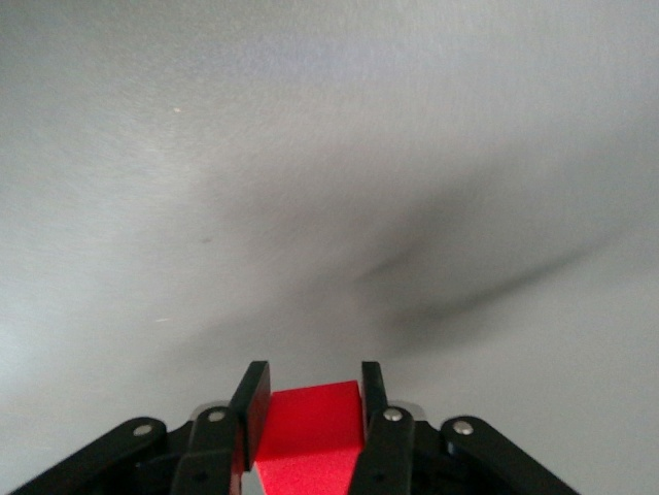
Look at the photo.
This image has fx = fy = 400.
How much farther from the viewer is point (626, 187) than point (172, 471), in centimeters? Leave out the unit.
6.1
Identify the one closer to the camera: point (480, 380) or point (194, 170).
point (194, 170)
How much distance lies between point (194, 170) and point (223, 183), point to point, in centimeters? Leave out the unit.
1.5
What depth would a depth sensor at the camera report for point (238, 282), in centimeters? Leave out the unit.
20.4
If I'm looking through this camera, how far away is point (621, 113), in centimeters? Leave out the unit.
15.5
